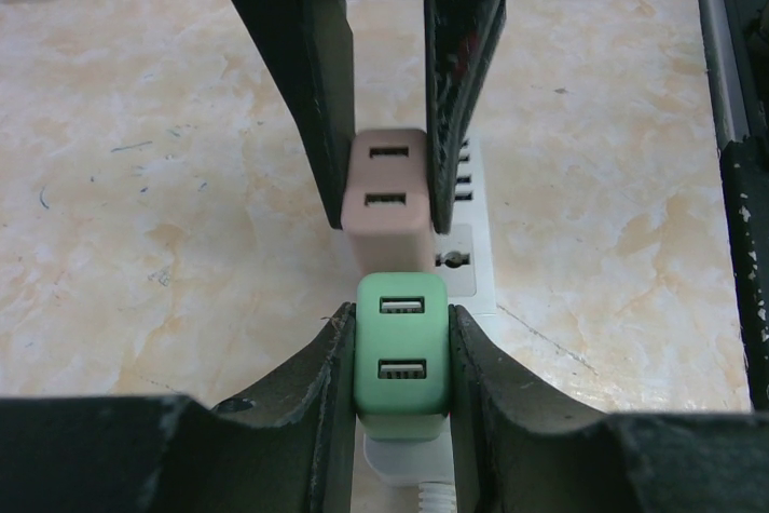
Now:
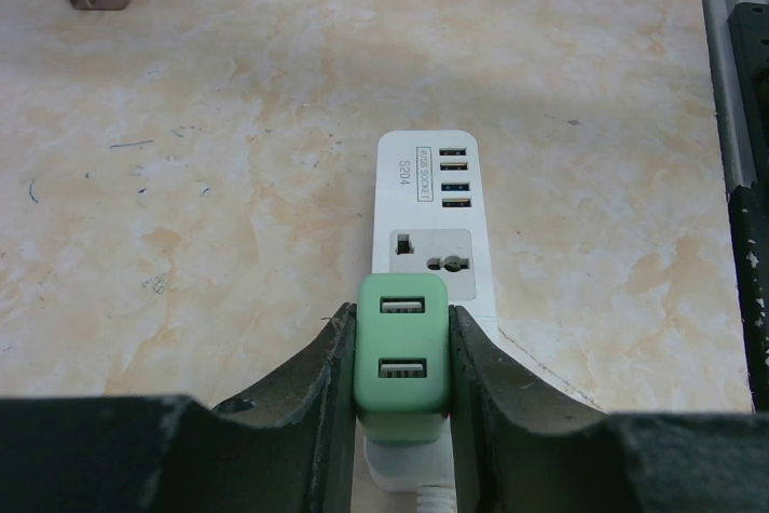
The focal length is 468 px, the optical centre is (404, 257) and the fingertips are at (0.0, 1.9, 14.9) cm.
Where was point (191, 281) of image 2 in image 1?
[194, 271]
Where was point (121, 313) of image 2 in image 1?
[130, 306]
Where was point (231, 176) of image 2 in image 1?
[227, 169]
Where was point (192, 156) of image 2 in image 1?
[189, 153]
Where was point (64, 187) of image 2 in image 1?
[71, 192]
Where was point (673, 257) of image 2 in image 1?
[663, 217]
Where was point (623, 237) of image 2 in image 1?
[613, 200]
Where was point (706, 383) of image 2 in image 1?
[698, 338]
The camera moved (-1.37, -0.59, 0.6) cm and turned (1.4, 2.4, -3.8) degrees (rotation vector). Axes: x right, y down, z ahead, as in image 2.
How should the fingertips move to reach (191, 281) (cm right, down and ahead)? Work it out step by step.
Match in image 1: (194, 271)
Lens distortion: small
With the camera's turn undone = (194, 271) rotated by (-1.4, -2.4, 3.8) degrees = (169, 268)
Disparity in x = 169 - 191 = -22 px
Pixels from centre = 169 - 404 = -235 px
Depth = (focal length * move right - pixels from centre * move ahead) / disparity = (468 * (-1.37) - (-235) * 0.6) / (-22) = (-641.16 - (-141)) / (-22) = -500.16 / (-22) = 22.7 cm
Right of the camera = (x - centre x) * depth / focal length = (191 - 404) * 22.7 / 468 = -10.3 cm
Down from the camera = (y - centre y) * depth / focal length = (281 - 257) * 22.7 / 468 = 1.2 cm
From the fingertips = (right, down, depth) - fingertips = (-10.3, 1.2, 22.7) - (0.0, 1.9, 14.9) = (-10.3, -0.7, 7.8) cm
Between the fingers? no
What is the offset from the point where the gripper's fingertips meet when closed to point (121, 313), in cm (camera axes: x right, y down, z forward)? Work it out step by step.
Match in image 1: (130, 306)
Lens distortion: small
With the camera's turn undone = (130, 306) rotated by (-1.4, -2.4, 3.8) degrees = (99, 300)
Disparity in x = 99 - 121 = -22 px
Pixels from centre = 99 - 404 = -305 px
Depth = (focal length * move right - pixels from centre * move ahead) / disparity = (468 * (-1.37) - (-305) * 0.6) / (-22) = (-641.16 - (-183)) / (-22) = -458.16 / (-22) = 20.8 cm
Right of the camera = (x - centre x) * depth / focal length = (121 - 404) * 20.8 / 468 = -12.6 cm
Down from the camera = (y - centre y) * depth / focal length = (313 - 257) * 20.8 / 468 = 2.5 cm
From the fingertips = (right, down, depth) - fingertips = (-12.6, 2.5, 20.8) - (0.0, 1.9, 14.9) = (-12.6, 0.6, 5.9) cm
Between the fingers? no
